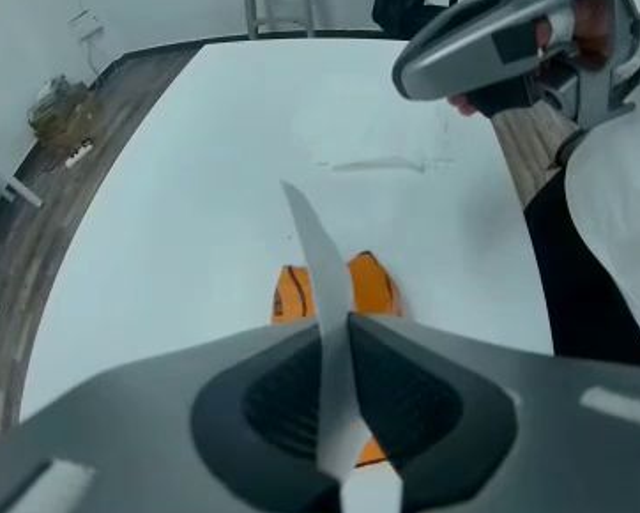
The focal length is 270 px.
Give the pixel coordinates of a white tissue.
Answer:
(313, 250)

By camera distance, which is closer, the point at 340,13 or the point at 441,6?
the point at 441,6

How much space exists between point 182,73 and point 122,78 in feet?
6.777

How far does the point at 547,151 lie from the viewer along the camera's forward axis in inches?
42.82

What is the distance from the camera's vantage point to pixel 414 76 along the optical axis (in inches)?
4.32

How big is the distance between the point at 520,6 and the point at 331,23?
1971mm

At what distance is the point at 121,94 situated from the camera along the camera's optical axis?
1.519 m

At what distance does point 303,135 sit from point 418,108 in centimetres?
18.6

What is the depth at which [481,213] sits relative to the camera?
28.2 centimetres

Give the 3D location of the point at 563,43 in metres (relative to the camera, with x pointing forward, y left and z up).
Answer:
(0.079, -0.132, 0.106)

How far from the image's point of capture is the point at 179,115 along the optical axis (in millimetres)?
371

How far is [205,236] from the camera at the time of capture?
29.4 cm

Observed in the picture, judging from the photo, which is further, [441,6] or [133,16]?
[133,16]

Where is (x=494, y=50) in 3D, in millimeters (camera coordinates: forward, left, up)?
(87, -85, 96)

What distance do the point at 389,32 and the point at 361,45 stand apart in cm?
113.4

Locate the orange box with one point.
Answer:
[375, 285]

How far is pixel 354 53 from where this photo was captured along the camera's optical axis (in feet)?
1.360

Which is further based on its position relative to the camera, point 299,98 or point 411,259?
point 299,98

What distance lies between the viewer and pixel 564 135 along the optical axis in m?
1.111
